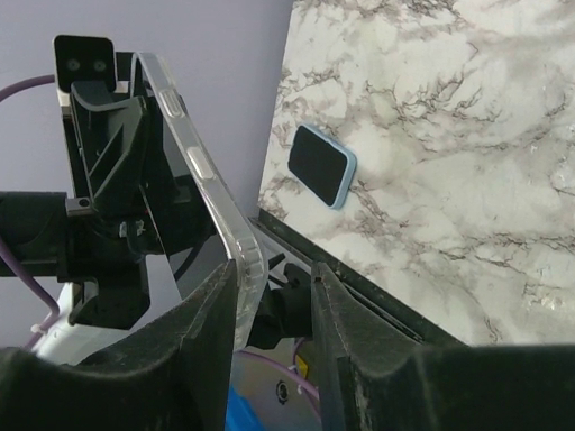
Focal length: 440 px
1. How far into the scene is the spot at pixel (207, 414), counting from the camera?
0.096 m
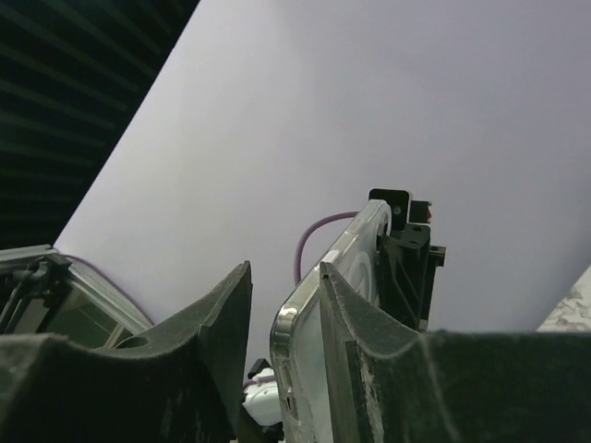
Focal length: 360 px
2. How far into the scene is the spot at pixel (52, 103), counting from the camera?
2.121 m
